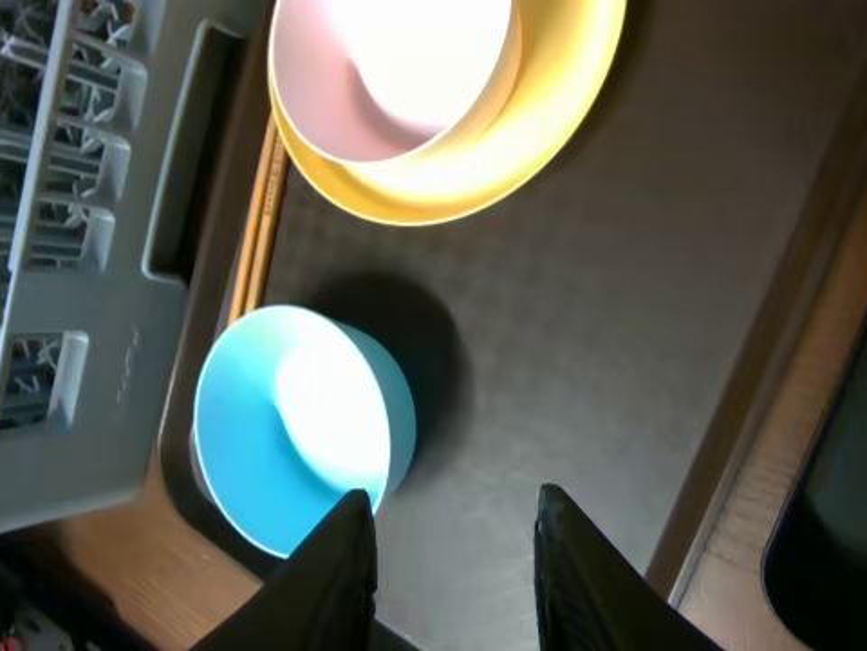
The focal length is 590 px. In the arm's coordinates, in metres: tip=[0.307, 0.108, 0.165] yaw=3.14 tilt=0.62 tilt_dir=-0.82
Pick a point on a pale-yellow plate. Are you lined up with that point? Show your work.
Pale-yellow plate: at (421, 190)
Spot straight below the gripper: (623, 407)
Gap right in the picture ~ -0.094 m
Gap up in the picture ~ 0.101 m
Picture right, in the arm's axes = (cos(yaw), sin(yaw)) = (cos(3.14), sin(3.14)) = (-1.000, 0.002)
Picture up, in the arm's axes = (-sin(yaw), cos(yaw)) = (-0.002, -1.000)
Move = gap right * picture right + gap up * picture up = -0.094 * (-1.000, 0.002) + 0.101 * (-0.002, -1.000) = (0.094, -0.101) m
Goal = tip + move = (0.307, 0.108) + (0.094, -0.101) = (0.401, 0.007) m
Distance to move = sqrt(0.094**2 + (-0.101)**2) = 0.138 m
Lined up (within 0.02 m)? 0.138 >= 0.02, so no
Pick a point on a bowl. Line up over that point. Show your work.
Bowl: at (306, 413)
Spot straight below the gripper: (623, 407)
Gap right in the picture ~ -0.172 m
Gap up in the picture ~ -0.014 m
Picture right, in the arm's axes = (cos(yaw), sin(yaw)) = (cos(3.14), sin(3.14)) = (-1.000, 0.002)
Picture up, in the arm's axes = (-sin(yaw), cos(yaw)) = (-0.002, -1.000)
Move = gap right * picture right + gap up * picture up = -0.172 * (-1.000, 0.002) + (-0.014) * (-0.002, -1.000) = (0.172, 0.014) m
Goal = tip + move = (0.307, 0.108) + (0.172, 0.014) = (0.479, 0.122) m
Distance to move = sqrt(0.172**2 + 0.014**2) = 0.173 m
Lined up before the move (within 0.02 m)? 0.173 >= 0.02, so no
